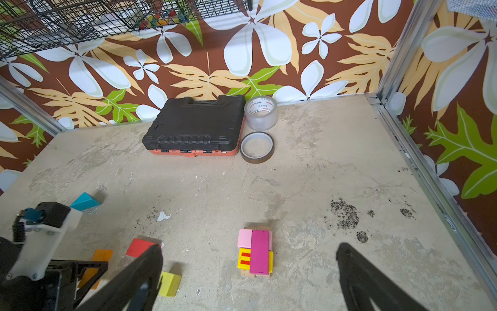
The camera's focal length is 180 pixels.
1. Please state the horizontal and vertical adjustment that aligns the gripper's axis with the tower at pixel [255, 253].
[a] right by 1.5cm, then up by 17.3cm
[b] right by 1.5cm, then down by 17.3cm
b
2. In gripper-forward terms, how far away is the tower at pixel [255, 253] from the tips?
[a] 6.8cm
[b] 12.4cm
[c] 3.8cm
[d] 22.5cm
b
